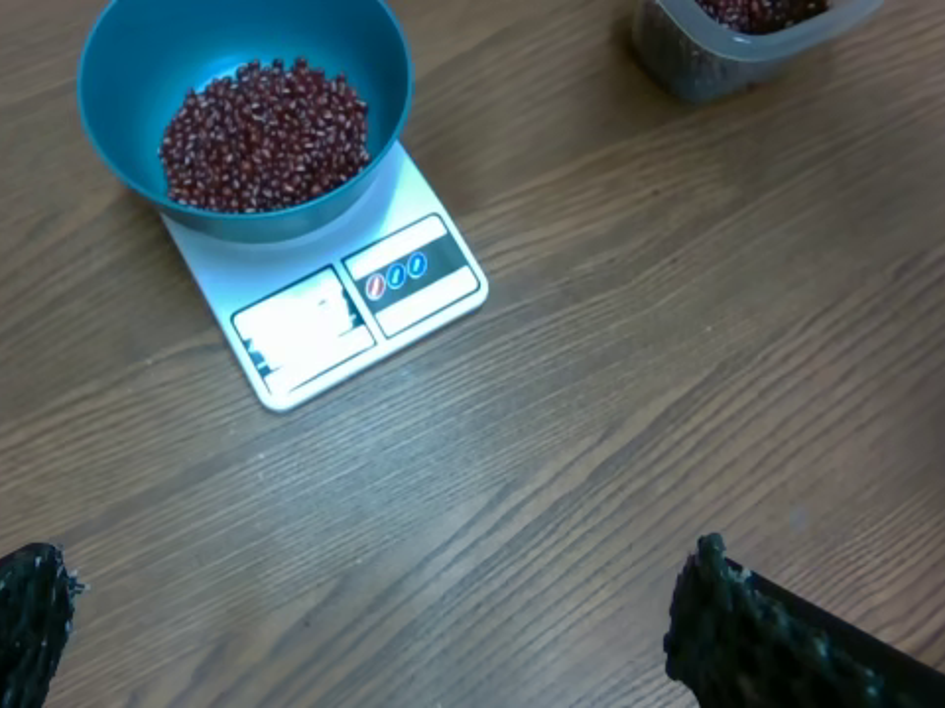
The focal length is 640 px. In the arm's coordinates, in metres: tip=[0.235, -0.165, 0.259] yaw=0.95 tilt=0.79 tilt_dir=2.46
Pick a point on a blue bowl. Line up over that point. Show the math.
Blue bowl: at (168, 46)
Spot straight below the gripper: (351, 575)
Error right in the picture ≈ -0.113 m
Error up in the picture ≈ 0.285 m
Picture right, in the arm's axes = (cos(yaw), sin(yaw)) = (cos(0.95), sin(0.95)) = (0.582, 0.813)
Picture up, in the arm's axes = (-sin(yaw), cos(yaw)) = (-0.813, 0.582)
Move = error right × picture right + error up × picture up = -0.113 × (0.582, 0.813) + 0.285 × (-0.813, 0.582) = (-0.297, 0.074) m
New position = tip + move = (0.235, -0.165) + (-0.297, 0.074) = (-0.062, -0.091) m
Length of the move = √((-0.297)² + 0.074²) = 0.306 m
Already lined up (within 0.02 m)? 0.306 ≥ 0.02, so no
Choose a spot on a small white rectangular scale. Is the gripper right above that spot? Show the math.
Small white rectangular scale: at (325, 297)
Spot straight below the gripper: (351, 575)
Error right in the picture ≈ -0.018 m
Error up in the picture ≈ 0.153 m
Picture right, in the arm's axes = (cos(yaw), sin(yaw)) = (cos(0.95), sin(0.95)) = (0.582, 0.813)
Picture up, in the arm's axes = (-sin(yaw), cos(yaw)) = (-0.813, 0.582)
Move = error right × picture right + error up × picture up = -0.018 × (0.582, 0.813) + 0.153 × (-0.813, 0.582) = (-0.135, 0.074) m
New position = tip + move = (0.235, -0.165) + (-0.135, 0.074) = (0.100, -0.091) m
Length of the move = √((-0.135)² + 0.074²) = 0.154 m
Lined up (within 0.02 m)? 0.154 ≥ 0.02, so no
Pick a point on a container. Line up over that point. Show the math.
Container: at (705, 59)
Spot straight below the gripper: (351, 575)
Error right in the picture ≈ 0.217 m
Error up in the picture ≈ 0.310 m
Picture right, in the arm's axes = (cos(yaw), sin(yaw)) = (cos(0.95), sin(0.95)) = (0.582, 0.813)
Picture up, in the arm's axes = (-sin(yaw), cos(yaw)) = (-0.813, 0.582)
Move = error right × picture right + error up × picture up = 0.217 × (0.582, 0.813) + 0.310 × (-0.813, 0.582) = (-0.126, 0.357) m
New position = tip + move = (0.235, -0.165) + (-0.126, 0.357) = (0.109, 0.192) m
Length of the move = √((-0.126)² + 0.357²) = 0.379 m
Already lined up (within 0.02 m)? 0.379 ≥ 0.02, so no
